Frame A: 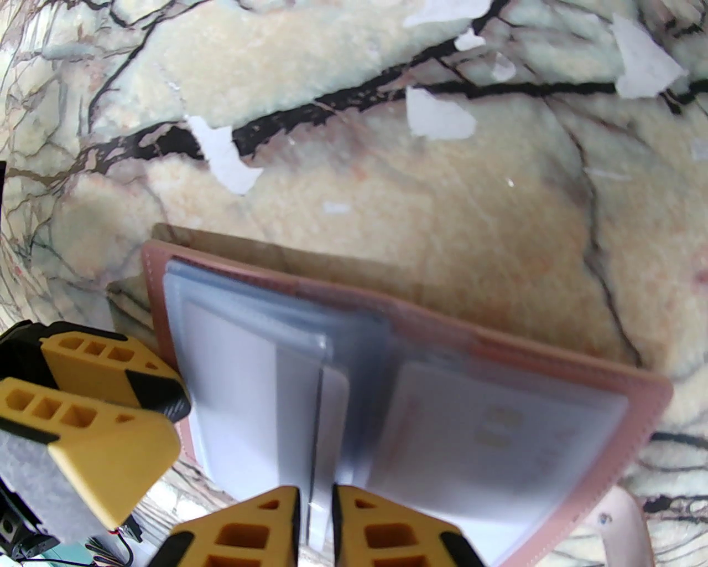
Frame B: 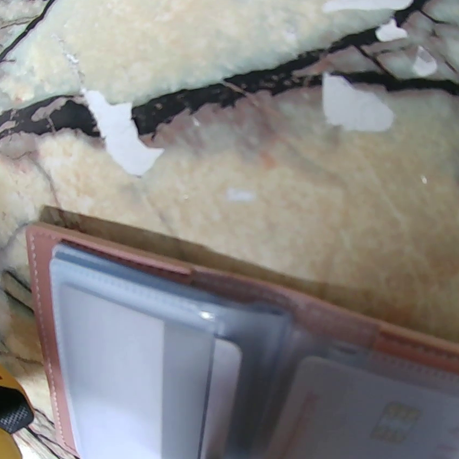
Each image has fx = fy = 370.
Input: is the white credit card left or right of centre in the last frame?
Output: left
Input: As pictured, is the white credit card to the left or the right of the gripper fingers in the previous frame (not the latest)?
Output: right
